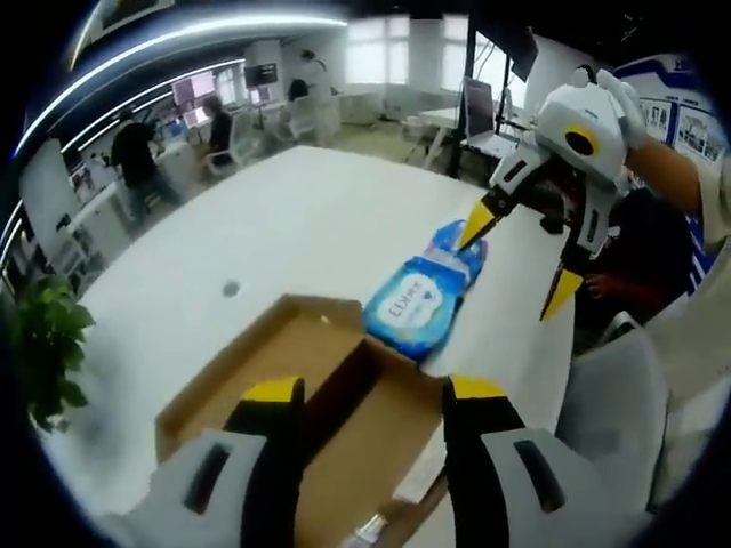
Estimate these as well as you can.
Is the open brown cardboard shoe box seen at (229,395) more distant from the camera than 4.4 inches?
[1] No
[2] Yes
2
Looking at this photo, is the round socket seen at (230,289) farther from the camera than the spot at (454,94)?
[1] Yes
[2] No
2
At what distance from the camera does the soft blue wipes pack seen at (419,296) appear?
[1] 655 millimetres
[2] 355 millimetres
2
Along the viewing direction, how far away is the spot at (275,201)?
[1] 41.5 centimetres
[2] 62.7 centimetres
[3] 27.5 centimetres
2
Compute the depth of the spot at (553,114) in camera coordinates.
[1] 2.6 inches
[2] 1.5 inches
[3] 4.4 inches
3
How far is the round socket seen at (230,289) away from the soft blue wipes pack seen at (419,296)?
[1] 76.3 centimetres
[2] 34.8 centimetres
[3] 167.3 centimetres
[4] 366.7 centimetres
2
